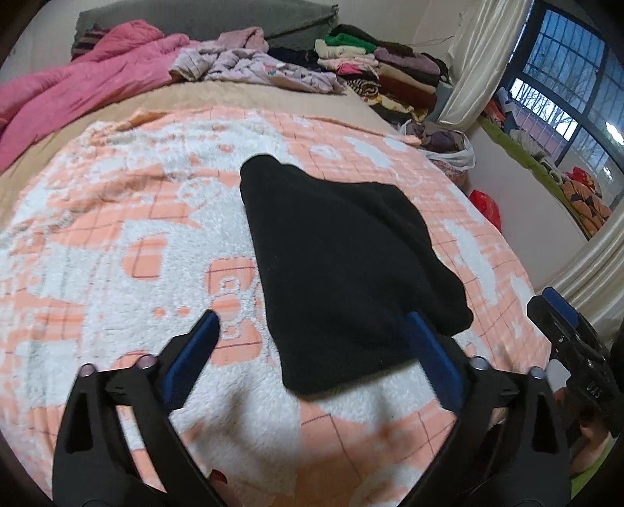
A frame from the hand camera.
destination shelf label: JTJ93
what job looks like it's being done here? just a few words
folding clothes

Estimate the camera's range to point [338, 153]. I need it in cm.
roughly 44.5 centimeters

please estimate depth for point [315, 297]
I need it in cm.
roughly 16.6 centimeters

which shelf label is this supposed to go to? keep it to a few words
shelf label JTJ93

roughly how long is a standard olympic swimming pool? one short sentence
an olympic pool is 50 metres long.

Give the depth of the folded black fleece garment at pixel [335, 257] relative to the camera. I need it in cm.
roughly 18.8 centimeters

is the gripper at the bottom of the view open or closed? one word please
open

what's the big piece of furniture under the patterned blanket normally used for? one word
sleeping

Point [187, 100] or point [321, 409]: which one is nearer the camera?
point [321, 409]

